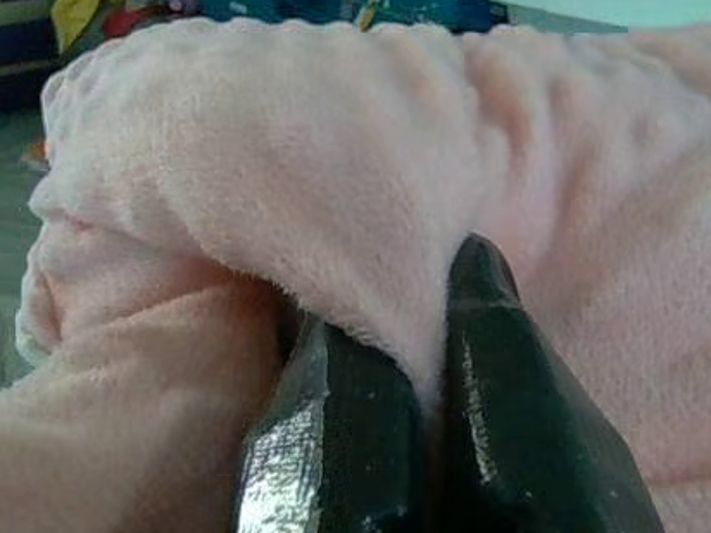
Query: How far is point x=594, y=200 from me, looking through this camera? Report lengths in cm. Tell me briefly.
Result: The distance between the lens and point x=594, y=200 is 10.9 centimetres.
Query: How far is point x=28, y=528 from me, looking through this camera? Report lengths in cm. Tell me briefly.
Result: The distance between the lens and point x=28, y=528 is 6.3 centimetres.
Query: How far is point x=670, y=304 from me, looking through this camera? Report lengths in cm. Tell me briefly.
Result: The distance between the lens and point x=670, y=304 is 9.7 centimetres.
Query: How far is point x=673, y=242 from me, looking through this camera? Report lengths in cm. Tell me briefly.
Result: The distance between the lens and point x=673, y=242 is 10.2 centimetres.
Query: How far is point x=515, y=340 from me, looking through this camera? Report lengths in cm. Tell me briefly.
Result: The distance between the lens and point x=515, y=340 is 6.8 centimetres.
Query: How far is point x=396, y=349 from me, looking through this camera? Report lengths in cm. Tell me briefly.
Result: The distance between the lens and point x=396, y=349 is 6.8 centimetres.
